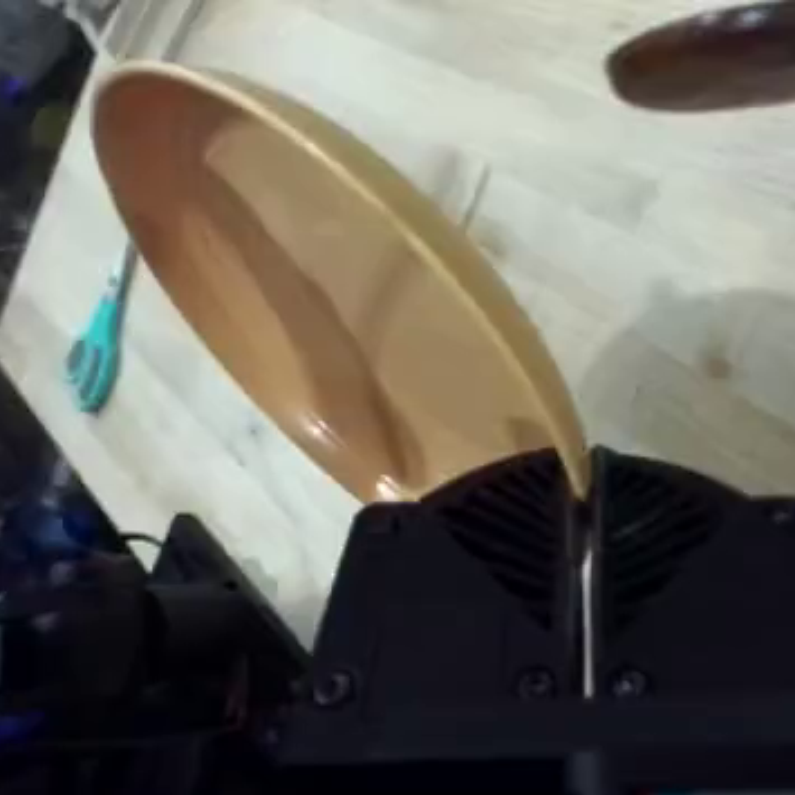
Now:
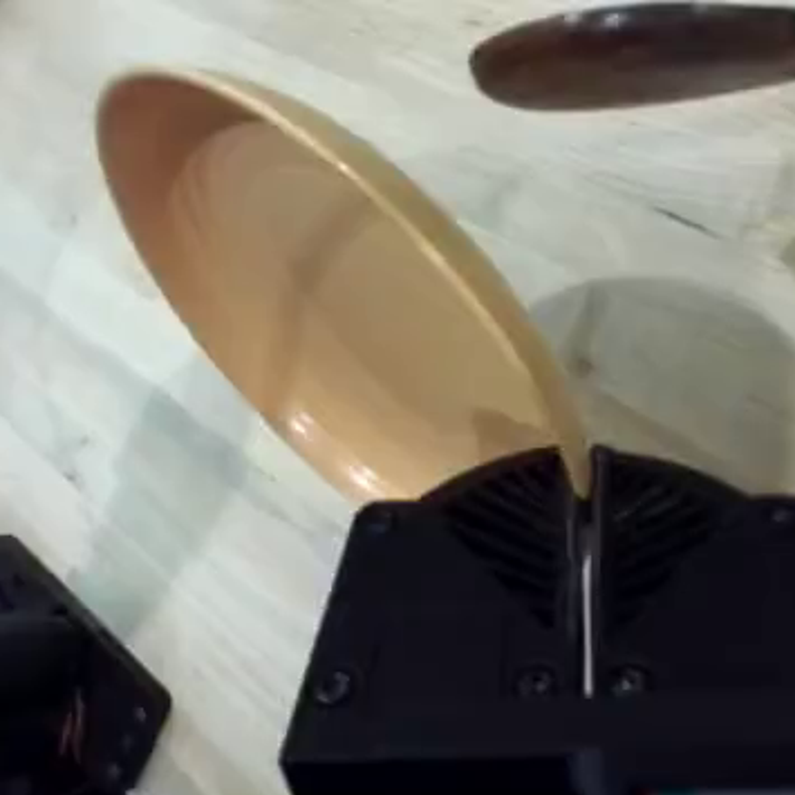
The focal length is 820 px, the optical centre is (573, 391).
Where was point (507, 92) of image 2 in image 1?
[641, 95]
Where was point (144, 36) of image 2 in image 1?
[315, 56]
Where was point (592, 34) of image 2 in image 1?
[727, 33]
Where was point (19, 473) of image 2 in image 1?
[199, 457]
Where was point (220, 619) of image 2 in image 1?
hidden
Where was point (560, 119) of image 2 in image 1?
[703, 120]
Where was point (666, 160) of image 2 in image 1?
out of view
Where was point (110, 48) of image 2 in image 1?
[286, 67]
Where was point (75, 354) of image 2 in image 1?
hidden
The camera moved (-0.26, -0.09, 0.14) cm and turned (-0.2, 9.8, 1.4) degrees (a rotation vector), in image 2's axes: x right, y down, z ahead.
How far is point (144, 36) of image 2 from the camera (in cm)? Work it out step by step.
In image 1: (315, 56)
Lens distortion: small
Corrected for the turn = (315, 56) rotated by (0.2, -9.8, -1.4) degrees = (141, 36)
Disparity in x = 141 − 144 = -3 px, too small to triangulate
Depth ≈ 58.2 cm
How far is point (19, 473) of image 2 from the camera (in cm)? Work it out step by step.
In image 1: (199, 457)
Lens distortion: small
Corrected for the turn = (199, 457) rotated by (0.2, -9.8, -1.4) degrees = (15, 473)
Disparity in x = 15 − 19 = -4 px, too small to triangulate
Depth ≈ 57.9 cm
